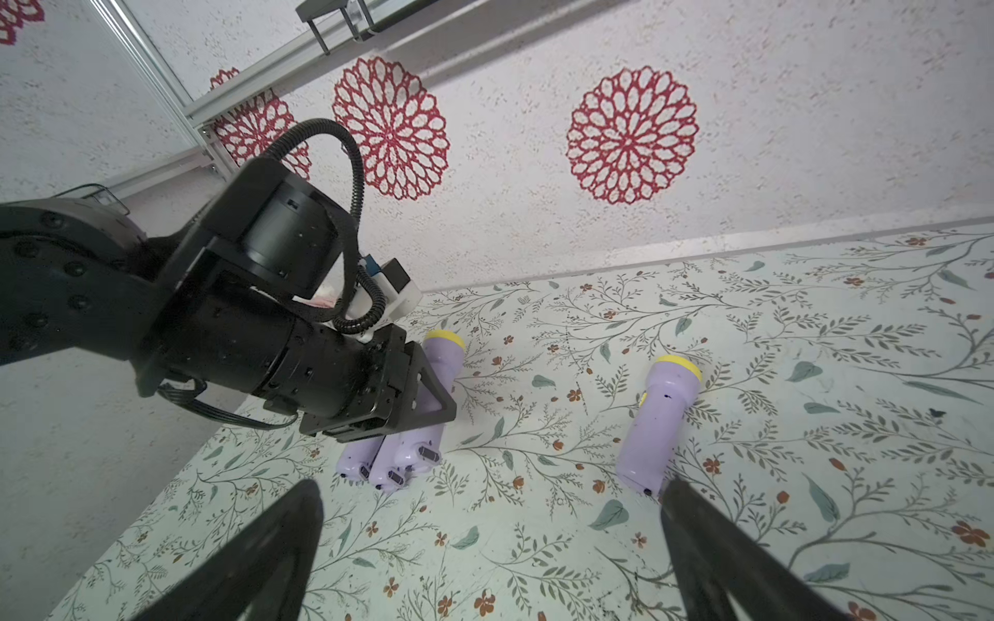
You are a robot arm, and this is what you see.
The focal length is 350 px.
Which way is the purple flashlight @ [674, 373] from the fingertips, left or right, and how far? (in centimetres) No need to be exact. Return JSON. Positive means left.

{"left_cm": -17}

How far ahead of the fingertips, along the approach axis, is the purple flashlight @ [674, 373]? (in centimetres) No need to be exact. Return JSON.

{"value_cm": 21}

